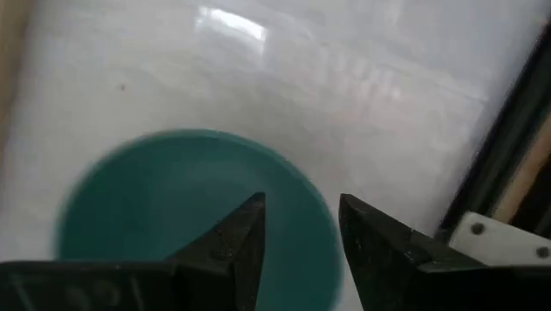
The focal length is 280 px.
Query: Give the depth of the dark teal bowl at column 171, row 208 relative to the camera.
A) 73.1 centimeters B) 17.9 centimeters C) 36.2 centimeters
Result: B
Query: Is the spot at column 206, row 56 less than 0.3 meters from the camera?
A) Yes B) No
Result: A
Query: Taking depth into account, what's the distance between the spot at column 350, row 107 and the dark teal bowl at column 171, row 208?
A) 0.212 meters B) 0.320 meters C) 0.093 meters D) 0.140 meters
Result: D
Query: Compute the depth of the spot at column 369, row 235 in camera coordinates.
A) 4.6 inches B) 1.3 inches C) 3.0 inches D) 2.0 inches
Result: C
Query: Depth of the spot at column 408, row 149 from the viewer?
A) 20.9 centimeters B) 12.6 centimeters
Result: A
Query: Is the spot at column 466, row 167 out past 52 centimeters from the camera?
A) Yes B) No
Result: B
